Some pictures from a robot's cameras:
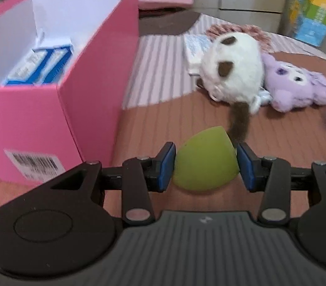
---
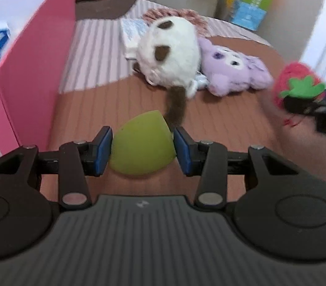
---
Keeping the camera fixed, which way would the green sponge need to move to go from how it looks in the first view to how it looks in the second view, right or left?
left

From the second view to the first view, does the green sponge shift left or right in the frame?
right

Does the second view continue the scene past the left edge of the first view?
no

